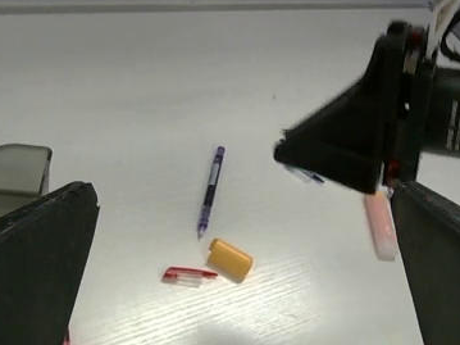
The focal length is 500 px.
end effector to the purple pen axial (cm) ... 26.4
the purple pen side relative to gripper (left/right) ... left
